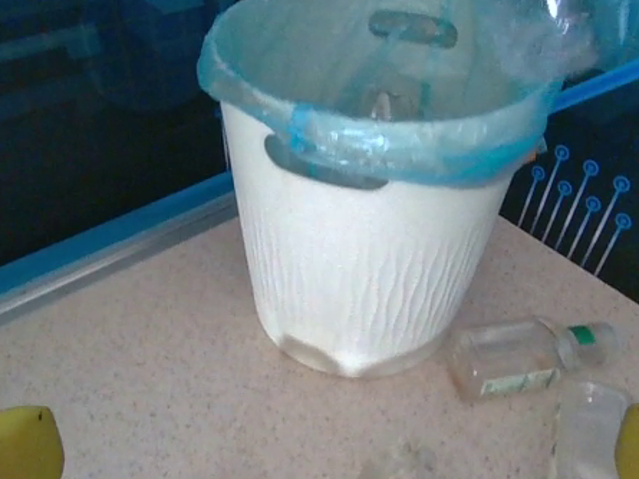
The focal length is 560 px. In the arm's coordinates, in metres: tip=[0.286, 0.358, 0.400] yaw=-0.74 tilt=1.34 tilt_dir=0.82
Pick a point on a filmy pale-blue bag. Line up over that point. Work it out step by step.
Filmy pale-blue bag: at (369, 149)
Where the gripper would land: below the image
Error right in the image ≈ 0.026 m
Error up in the image ≈ 0.242 m
Image right, in the arm's axes = (cos(yaw), sin(yaw)) = (cos(-0.74), sin(-0.74)) = (0.738, -0.674)
Image up, in the arm's axes = (-sin(yaw), cos(yaw)) = (0.674, 0.738)
Move = error right × image right + error up × image up = 0.026 × (0.738, -0.674) + 0.242 × (0.674, 0.738) = (0.182, 0.161) m
Target = tip + move = (0.286, 0.358) + (0.182, 0.161) = (0.468, 0.519) m
Length of the move = √(0.182² + 0.161²) = 0.243 m
Lined up already (within 0.02 m)? 0.243 ≥ 0.02, so no
